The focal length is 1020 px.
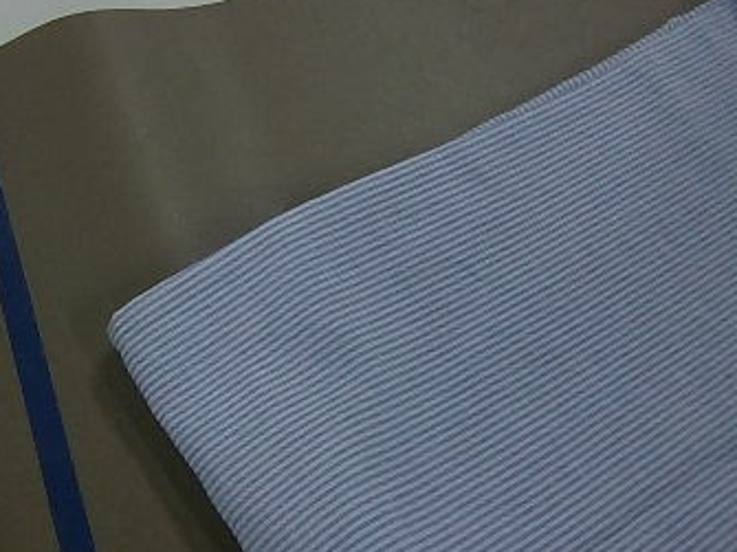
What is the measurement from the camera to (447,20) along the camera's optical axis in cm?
41.2

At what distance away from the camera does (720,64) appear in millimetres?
414

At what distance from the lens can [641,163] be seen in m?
0.39

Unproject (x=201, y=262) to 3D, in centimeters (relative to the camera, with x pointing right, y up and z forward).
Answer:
(-5.3, 0.4, 31.9)

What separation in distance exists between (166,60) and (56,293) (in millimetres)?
105

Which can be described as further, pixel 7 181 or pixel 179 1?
pixel 179 1

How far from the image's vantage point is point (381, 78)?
0.39 meters

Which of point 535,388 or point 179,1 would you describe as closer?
point 535,388

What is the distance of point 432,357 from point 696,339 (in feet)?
0.29

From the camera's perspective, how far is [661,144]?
1.293 feet

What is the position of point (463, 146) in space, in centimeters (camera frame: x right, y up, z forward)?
(3.3, 4.6, 37.3)

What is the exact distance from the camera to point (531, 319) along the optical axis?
0.35 metres

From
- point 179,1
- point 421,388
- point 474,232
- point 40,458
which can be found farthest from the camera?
point 179,1

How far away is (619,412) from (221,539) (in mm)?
133

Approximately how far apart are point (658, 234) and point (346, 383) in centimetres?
12.7

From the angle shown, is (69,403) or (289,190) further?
(289,190)

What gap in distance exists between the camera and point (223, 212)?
35.8 cm

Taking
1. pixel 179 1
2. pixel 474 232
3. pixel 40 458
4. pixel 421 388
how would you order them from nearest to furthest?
pixel 40 458 < pixel 421 388 < pixel 474 232 < pixel 179 1

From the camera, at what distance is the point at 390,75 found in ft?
1.30

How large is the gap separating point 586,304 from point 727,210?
68 mm

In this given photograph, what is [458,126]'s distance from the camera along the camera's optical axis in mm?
389

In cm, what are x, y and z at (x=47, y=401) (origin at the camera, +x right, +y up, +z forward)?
(-10.2, -4.0, 31.6)
